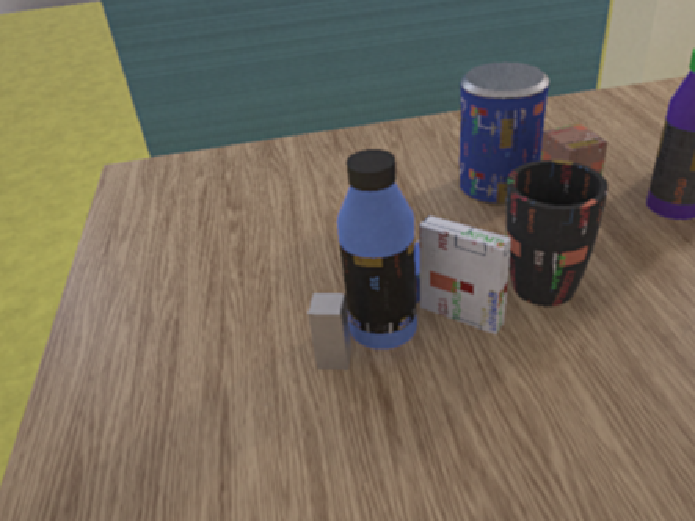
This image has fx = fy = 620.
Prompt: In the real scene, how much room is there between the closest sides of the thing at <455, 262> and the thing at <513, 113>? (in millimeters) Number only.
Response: 139

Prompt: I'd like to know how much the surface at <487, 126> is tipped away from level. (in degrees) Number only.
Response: 90

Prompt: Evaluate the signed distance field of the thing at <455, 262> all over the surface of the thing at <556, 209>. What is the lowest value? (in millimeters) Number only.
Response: 21

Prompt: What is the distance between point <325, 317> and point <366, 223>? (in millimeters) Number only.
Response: 67

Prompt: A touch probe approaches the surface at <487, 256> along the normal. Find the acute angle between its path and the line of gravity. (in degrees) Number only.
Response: 90

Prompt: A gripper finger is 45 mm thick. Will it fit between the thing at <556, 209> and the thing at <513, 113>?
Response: yes

